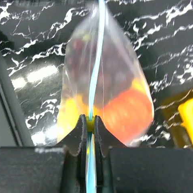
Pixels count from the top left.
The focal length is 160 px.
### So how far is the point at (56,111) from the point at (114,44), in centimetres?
19.5 centimetres

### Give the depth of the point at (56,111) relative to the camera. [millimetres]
353 millimetres

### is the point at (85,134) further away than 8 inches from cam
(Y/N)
N

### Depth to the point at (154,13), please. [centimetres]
34.7 centimetres

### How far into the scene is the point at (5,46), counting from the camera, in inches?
14.0 inches

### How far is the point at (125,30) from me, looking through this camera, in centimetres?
34.8 centimetres

